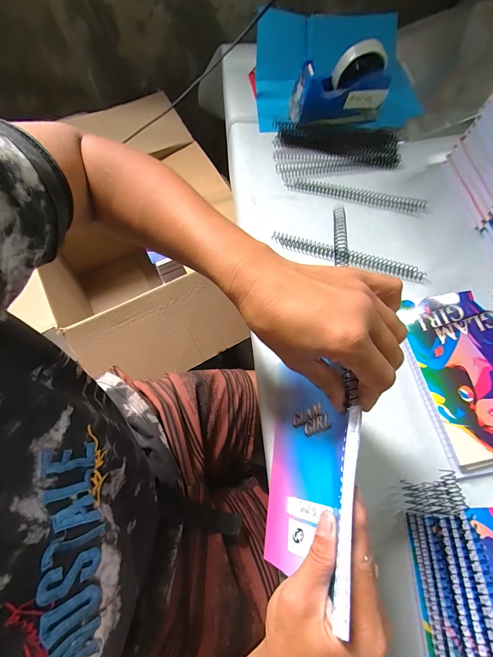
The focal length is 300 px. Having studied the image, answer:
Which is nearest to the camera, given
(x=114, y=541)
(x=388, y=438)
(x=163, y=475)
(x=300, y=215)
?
(x=114, y=541)

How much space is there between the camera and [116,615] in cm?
22.1

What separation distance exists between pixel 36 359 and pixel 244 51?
29.01 inches

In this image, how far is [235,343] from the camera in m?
0.625

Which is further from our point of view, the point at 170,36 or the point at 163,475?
the point at 170,36

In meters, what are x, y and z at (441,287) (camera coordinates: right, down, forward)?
(0.273, -0.057, 0.422)

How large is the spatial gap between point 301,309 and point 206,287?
0.427 meters

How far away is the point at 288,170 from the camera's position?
0.509 meters

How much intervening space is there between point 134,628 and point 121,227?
403 millimetres

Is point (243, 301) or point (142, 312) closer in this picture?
point (243, 301)

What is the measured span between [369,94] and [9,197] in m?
0.588

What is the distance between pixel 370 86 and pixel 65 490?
0.688m

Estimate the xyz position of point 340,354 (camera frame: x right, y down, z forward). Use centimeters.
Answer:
(5.4, 1.5, 17.3)

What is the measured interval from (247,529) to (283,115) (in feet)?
2.247

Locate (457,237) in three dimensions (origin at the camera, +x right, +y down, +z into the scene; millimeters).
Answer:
(326, -141, 465)

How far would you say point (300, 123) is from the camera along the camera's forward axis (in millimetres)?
536

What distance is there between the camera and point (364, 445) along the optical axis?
0.345 m

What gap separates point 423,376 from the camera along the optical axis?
0.352 m

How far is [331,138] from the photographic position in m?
0.535

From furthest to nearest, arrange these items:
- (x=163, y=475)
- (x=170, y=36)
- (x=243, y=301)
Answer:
(x=170, y=36) > (x=163, y=475) > (x=243, y=301)

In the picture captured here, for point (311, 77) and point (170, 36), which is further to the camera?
point (170, 36)

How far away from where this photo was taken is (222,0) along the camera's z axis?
27.47 inches

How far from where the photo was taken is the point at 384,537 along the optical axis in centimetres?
30.1
